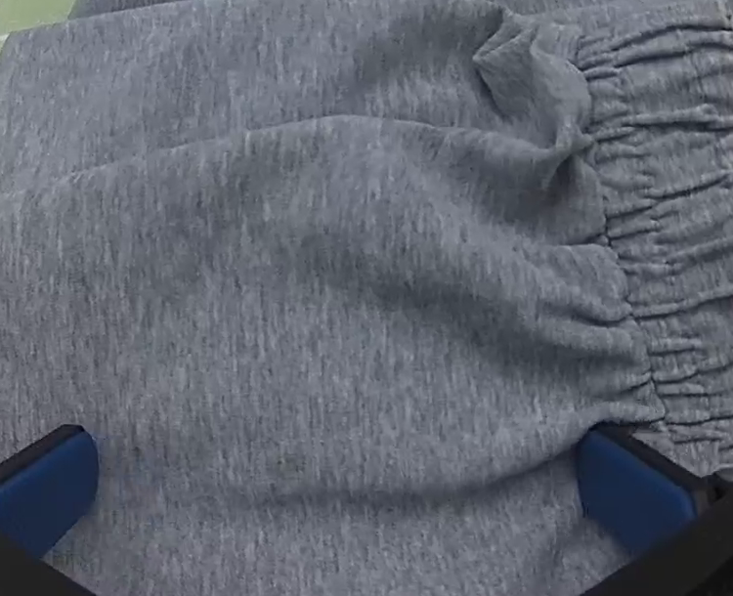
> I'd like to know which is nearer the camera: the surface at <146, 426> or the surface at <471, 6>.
The surface at <146, 426>, it seems.
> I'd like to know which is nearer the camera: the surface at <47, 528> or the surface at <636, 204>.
The surface at <47, 528>, it seems.
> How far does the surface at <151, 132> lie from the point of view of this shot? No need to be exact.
17 cm or so.
